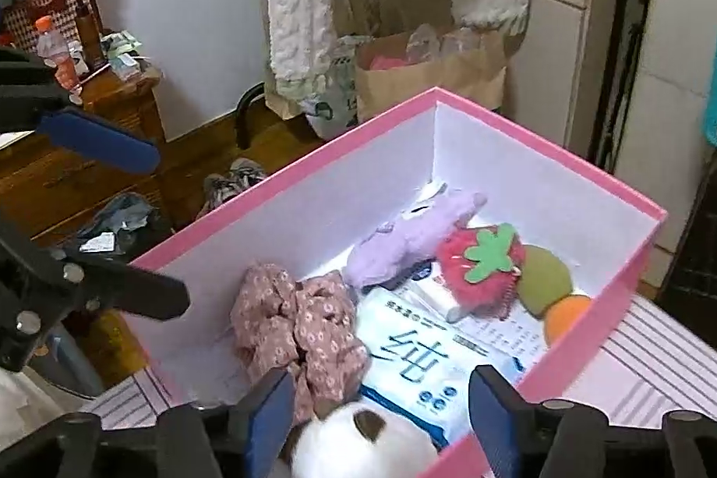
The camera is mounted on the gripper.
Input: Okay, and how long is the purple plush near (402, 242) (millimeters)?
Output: It's 114 millimeters long.
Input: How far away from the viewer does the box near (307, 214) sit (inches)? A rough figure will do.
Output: Somewhere near 16 inches.
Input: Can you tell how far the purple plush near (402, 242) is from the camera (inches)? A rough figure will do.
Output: Maybe 16 inches.
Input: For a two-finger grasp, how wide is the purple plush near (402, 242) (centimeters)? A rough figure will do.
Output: Looks like 3 centimeters.
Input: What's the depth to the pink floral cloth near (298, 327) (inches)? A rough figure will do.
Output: It's 14 inches away.
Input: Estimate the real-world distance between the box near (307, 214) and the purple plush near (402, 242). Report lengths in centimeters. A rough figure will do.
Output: Straight line: 7 centimeters.
